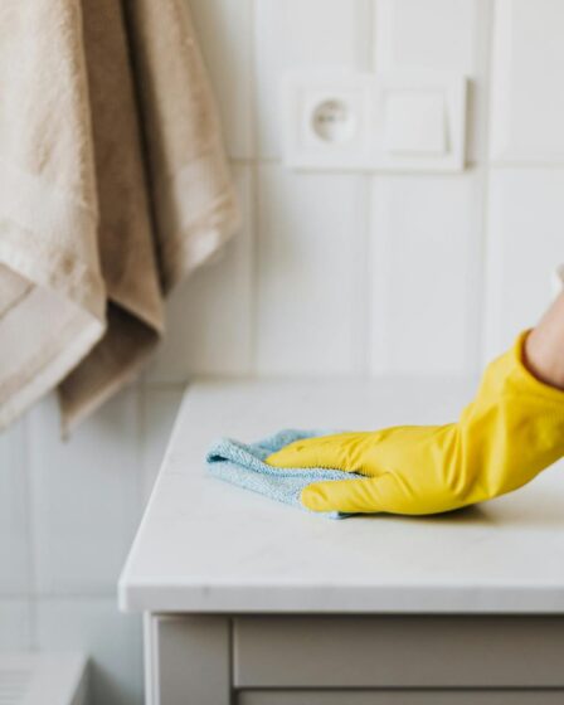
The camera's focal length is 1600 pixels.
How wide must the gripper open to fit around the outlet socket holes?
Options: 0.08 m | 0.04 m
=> 0.04 m
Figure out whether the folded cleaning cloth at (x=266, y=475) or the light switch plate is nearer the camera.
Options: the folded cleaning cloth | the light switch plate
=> the folded cleaning cloth
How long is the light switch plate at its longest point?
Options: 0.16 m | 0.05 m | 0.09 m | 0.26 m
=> 0.16 m
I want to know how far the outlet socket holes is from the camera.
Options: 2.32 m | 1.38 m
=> 1.38 m
